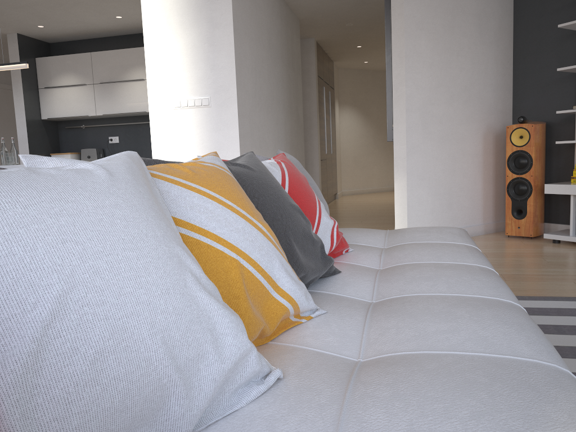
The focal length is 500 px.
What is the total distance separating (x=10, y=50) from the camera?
628cm

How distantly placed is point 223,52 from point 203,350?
3.45 meters

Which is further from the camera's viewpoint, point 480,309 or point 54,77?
point 54,77

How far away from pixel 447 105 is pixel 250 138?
1.76 metres

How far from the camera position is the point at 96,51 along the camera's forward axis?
667 centimetres

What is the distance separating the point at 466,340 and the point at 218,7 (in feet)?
11.3

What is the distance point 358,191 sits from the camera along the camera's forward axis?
10168 mm

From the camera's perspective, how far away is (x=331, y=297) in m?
1.37

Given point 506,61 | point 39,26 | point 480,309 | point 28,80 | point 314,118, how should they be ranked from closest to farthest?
point 480,309 < point 506,61 < point 39,26 < point 28,80 < point 314,118

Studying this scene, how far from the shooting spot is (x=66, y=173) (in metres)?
0.71

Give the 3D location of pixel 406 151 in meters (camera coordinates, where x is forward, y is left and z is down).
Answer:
(4.18, -0.99, -0.54)

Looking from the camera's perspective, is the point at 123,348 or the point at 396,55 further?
the point at 396,55

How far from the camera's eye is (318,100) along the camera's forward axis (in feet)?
24.2

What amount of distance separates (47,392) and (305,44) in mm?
7211

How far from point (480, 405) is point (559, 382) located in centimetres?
21

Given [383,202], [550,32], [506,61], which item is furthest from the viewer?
[383,202]

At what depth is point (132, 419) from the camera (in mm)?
608

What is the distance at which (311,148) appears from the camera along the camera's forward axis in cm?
737

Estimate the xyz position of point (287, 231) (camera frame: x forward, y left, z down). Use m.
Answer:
(1.36, 0.00, 0.04)

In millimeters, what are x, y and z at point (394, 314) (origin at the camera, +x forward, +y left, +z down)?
(1189, -253, 235)

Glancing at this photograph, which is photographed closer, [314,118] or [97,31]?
[97,31]

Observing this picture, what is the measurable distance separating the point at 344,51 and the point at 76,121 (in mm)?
4290

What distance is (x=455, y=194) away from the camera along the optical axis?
14.9 ft
